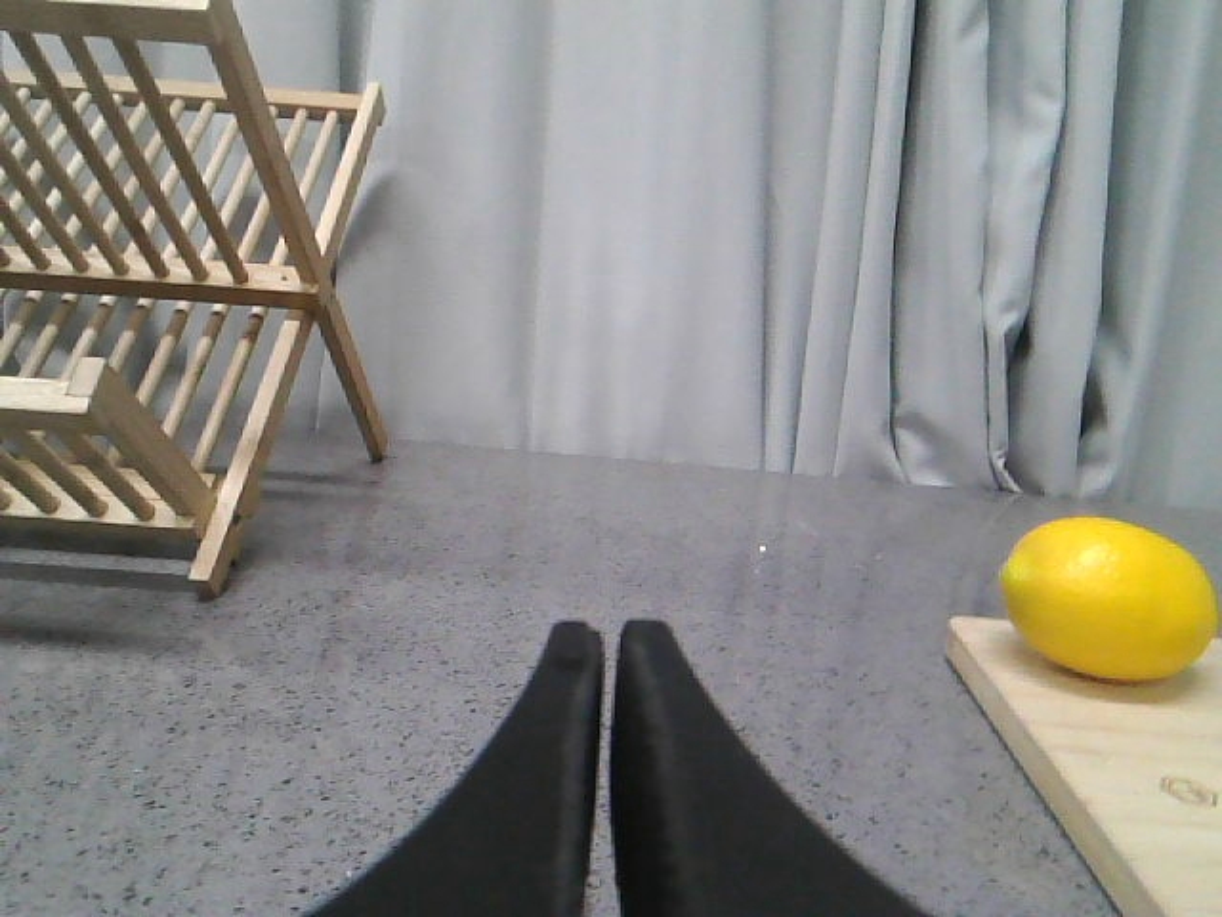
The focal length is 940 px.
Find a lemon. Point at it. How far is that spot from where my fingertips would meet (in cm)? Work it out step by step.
Where the fingertips would meet: at (609, 687), depth ≈ 11.6 cm
Lemon: at (1104, 593), depth ≈ 36.9 cm
Ahead = object depth - fingertip depth = 36.9 - 11.6 = 25.3 cm
Right of the fingertips ≈ 19.1 cm
Down from the fingertips ≈ 3.4 cm
Straight-line distance = sqrt(ahead^2 + right^2 + down^2) = sqrt(25.3^2 + 19.1^2 + 3.4^2) = 31.9 cm
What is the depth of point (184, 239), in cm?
50.7
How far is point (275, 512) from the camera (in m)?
0.584
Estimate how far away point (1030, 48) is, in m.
0.696
